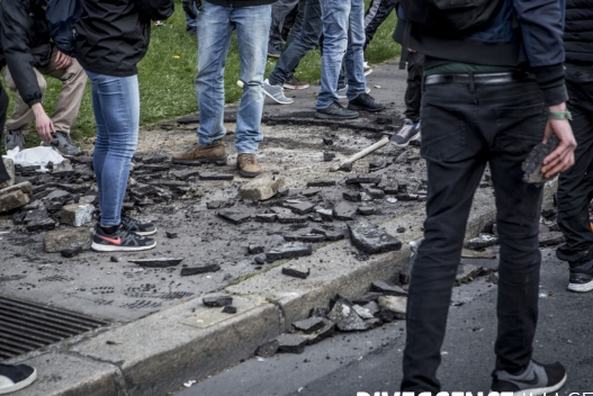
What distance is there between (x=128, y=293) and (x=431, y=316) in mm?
1947

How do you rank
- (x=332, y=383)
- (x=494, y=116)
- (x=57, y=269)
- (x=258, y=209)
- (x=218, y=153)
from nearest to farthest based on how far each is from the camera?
(x=494, y=116), (x=332, y=383), (x=57, y=269), (x=258, y=209), (x=218, y=153)

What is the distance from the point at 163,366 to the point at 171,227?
2162 millimetres

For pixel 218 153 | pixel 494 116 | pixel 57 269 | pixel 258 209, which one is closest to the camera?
pixel 494 116

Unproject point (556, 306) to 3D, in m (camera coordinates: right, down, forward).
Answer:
(1.33, 0.55, 5.04)

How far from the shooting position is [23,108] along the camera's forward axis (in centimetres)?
789

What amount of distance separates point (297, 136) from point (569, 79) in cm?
386

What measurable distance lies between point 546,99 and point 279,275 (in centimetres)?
205

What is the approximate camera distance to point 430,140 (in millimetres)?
3597

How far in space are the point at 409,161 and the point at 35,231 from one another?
306cm

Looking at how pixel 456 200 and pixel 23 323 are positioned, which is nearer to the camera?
pixel 456 200

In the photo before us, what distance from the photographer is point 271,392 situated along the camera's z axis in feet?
13.4

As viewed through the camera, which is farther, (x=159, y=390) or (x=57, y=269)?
(x=57, y=269)

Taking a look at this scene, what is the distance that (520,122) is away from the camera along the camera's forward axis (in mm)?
3526

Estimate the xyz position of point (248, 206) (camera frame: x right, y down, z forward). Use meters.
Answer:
(-0.32, 0.06, 6.64)

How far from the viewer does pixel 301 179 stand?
739cm

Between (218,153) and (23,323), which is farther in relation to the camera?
(218,153)

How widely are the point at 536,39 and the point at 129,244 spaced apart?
10.0ft

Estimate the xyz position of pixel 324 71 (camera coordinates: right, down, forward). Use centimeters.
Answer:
(27, -120, 936)

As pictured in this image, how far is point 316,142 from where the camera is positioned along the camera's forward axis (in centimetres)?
863

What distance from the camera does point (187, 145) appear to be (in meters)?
8.43

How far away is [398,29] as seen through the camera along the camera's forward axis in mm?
3745

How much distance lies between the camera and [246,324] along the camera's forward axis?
450 cm
